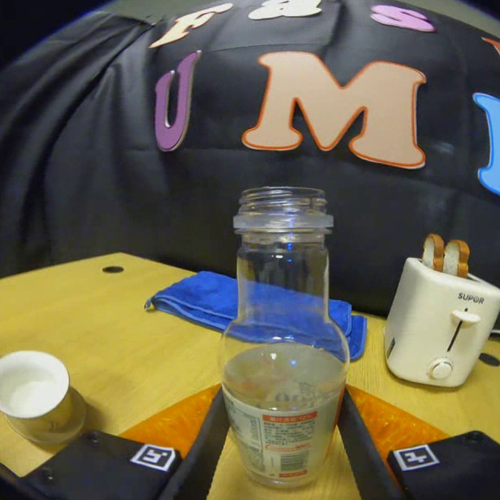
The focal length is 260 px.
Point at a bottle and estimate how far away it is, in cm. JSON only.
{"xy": [285, 343], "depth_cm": 9.5}
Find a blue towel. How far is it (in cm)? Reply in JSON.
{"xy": [199, 298], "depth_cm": 43.6}
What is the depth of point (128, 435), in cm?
7.2
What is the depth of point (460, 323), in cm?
25.3
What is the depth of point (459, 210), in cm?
41.1
